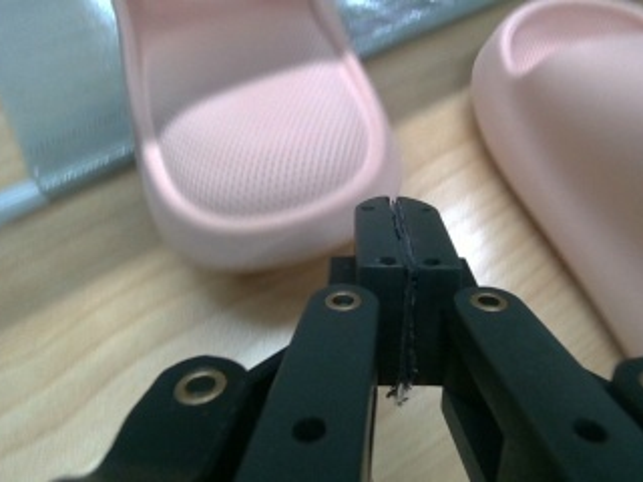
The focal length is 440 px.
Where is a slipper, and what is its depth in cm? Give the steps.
Pixel: (264, 143)
Edges: (137, 143), (381, 106)
Apparent size = sqrt((381 - 137)^2 + (143 - 106)^2) = 247 px
Actual size: about 8.2 cm
Distance = focal length * actual size / apparent size = 440 * 8.2 / 247 = 14.6 cm
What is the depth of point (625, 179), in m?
0.13
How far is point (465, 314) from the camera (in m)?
0.07
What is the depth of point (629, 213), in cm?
13.3
